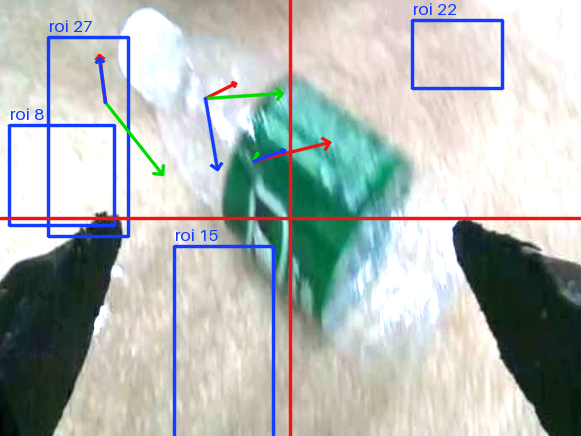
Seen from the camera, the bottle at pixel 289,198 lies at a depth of 0.160 metres.
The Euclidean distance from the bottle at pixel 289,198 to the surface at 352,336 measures 0.060 metres.
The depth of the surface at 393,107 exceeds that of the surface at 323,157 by 0.107 metres.
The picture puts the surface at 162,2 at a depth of 0.279 metres.
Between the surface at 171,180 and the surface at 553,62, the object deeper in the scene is the surface at 553,62.
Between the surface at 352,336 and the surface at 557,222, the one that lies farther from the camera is the surface at 557,222.
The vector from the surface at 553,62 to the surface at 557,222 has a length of 0.123 metres.
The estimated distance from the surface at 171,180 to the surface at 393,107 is 0.143 metres.
